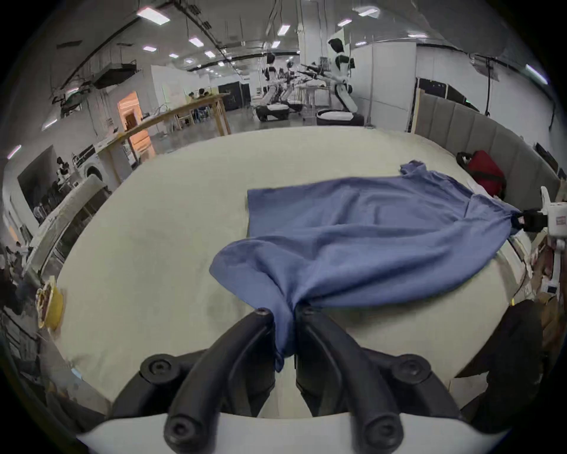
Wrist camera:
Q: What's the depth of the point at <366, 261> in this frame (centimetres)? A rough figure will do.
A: 18 centimetres
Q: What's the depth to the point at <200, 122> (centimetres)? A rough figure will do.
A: 493 centimetres
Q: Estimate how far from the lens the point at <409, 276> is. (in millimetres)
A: 157 millimetres
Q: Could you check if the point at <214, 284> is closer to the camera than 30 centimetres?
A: yes
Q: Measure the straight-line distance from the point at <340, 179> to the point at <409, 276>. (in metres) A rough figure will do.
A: 0.27 metres
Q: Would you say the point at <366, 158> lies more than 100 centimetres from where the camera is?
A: no
